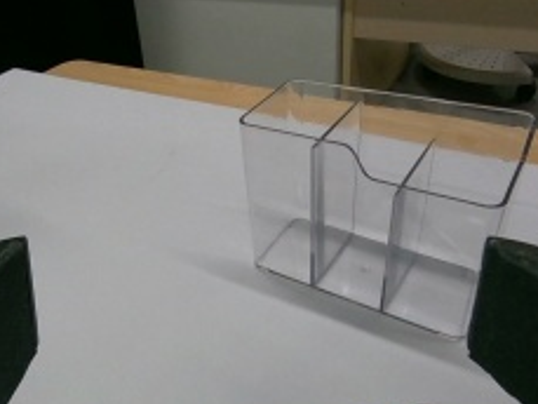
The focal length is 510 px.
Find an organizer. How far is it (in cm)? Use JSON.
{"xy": [405, 146], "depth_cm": 27.4}
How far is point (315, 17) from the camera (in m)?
1.490
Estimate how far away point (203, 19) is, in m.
1.695
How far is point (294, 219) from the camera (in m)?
0.277
